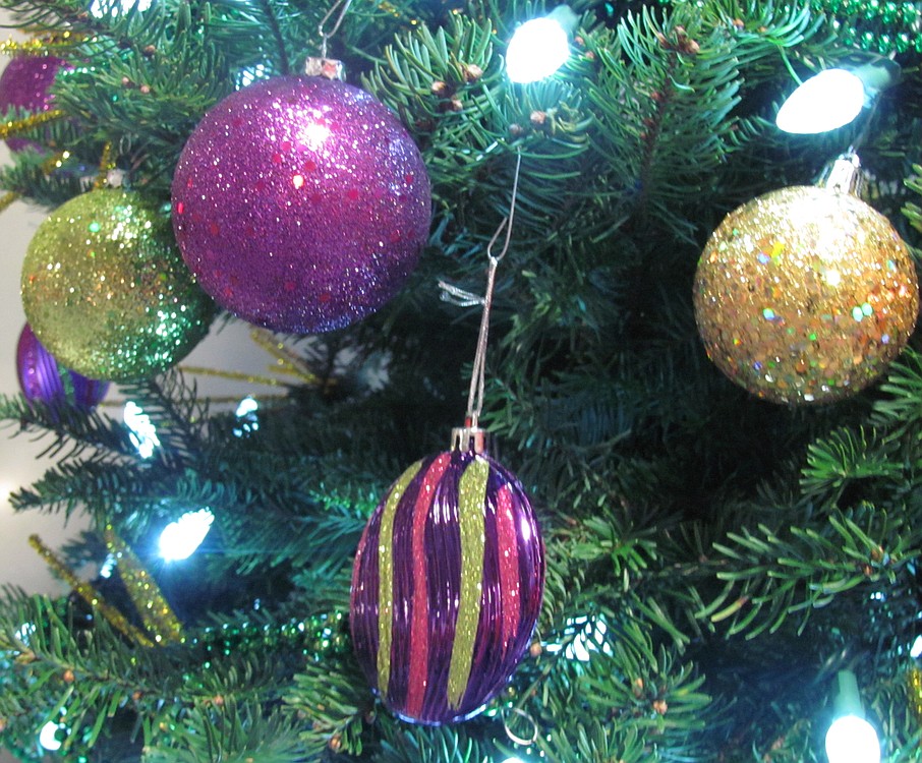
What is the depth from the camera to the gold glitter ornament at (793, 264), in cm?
30.8
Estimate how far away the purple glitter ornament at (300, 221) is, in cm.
31.3
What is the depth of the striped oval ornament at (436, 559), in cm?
31.7
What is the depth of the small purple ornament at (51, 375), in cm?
60.6
